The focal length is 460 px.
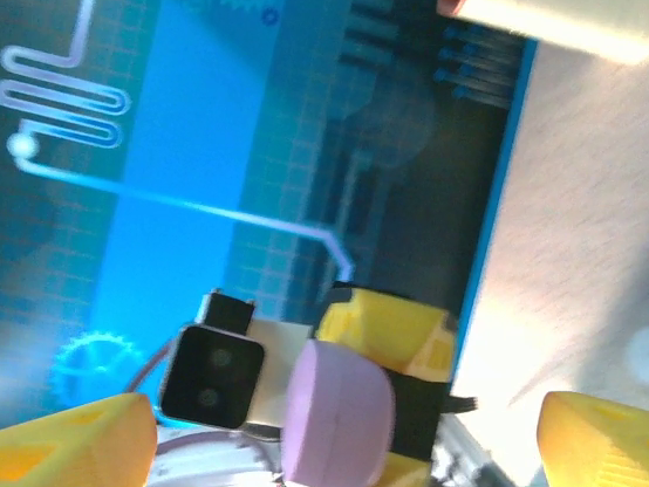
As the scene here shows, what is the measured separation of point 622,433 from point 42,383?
2.881ft

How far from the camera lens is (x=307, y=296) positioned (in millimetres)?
775

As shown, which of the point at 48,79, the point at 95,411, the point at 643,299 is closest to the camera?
the point at 95,411

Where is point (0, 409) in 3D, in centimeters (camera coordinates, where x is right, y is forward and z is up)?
(-52.9, 75.6, -27.1)

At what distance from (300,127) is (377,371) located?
0.672m

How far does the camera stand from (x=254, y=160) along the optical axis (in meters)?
0.760

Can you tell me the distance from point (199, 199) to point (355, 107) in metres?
0.300

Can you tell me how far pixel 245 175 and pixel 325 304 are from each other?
1.931ft

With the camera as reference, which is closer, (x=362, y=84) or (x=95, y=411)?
(x=95, y=411)

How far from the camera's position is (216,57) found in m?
0.750

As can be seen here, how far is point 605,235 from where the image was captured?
17.77 inches

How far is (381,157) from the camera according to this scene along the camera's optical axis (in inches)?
30.42

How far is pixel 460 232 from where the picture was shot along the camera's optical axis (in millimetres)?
789

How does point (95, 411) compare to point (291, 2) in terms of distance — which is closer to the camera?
point (95, 411)

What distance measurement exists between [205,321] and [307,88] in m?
0.617

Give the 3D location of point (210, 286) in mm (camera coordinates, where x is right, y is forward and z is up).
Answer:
(-188, 764, -71)

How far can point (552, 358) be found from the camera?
0.491 meters

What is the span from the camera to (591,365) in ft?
1.400

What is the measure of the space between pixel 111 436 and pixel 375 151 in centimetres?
72.8

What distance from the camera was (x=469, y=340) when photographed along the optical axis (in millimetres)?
714

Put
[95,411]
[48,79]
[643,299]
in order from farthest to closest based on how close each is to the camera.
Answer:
[48,79], [643,299], [95,411]

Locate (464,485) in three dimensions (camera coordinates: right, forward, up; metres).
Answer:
(0.188, 0.602, -0.324)

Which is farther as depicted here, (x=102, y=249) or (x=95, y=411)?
(x=102, y=249)
